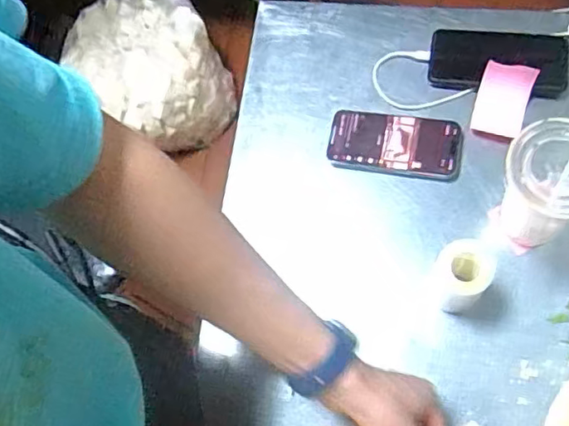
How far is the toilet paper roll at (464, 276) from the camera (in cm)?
54.5
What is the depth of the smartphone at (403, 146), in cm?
63.7
